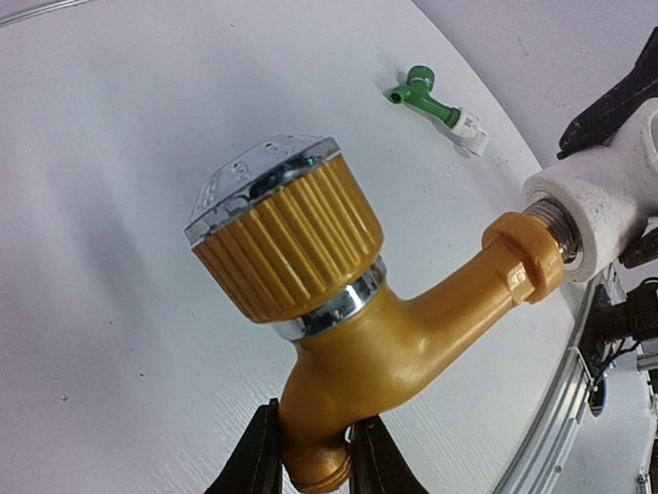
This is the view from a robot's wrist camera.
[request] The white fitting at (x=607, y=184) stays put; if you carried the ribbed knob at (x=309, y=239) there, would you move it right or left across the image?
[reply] right
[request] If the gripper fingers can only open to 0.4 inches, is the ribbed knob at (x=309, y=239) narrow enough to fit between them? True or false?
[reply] False.
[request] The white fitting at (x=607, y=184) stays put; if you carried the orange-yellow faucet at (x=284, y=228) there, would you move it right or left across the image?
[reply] right
